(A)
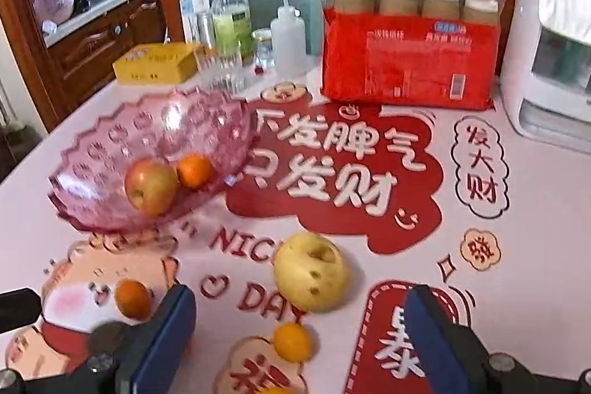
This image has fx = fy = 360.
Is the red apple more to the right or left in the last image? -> left
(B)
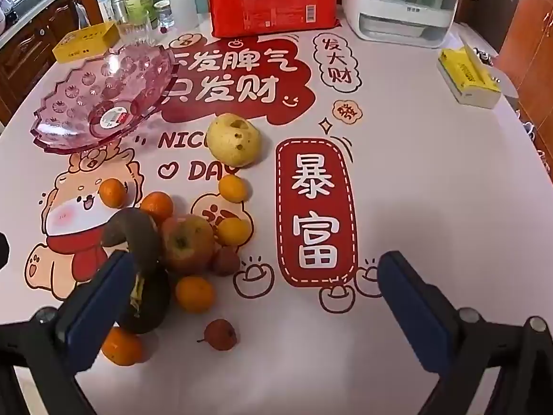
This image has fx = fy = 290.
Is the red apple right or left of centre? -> left
